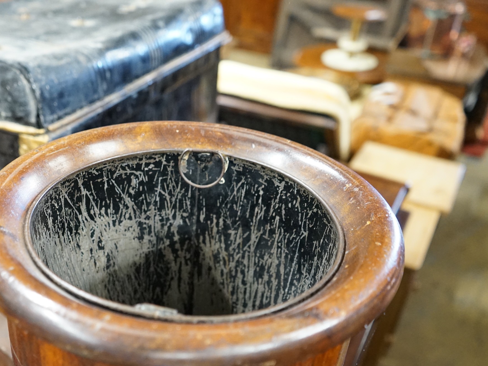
Determine the physical width of the metal ring handle inside liner seen at [205, 186].
=> 3.5 centimetres
